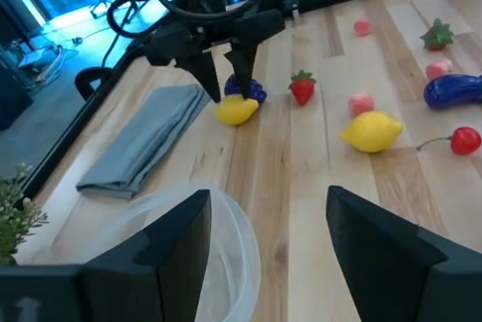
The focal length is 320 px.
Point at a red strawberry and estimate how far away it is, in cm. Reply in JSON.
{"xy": [301, 87], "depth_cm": 45.0}
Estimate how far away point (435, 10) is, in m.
0.54
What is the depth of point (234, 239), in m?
0.32
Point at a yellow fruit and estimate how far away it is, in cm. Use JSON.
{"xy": [374, 129], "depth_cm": 33.5}
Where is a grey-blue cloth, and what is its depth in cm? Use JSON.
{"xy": [116, 177], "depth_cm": 42.8}
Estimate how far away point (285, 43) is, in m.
0.62
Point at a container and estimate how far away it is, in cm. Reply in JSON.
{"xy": [232, 270], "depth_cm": 30.4}
